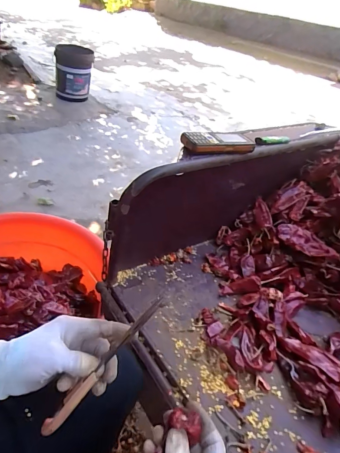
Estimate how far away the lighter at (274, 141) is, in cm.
65.1
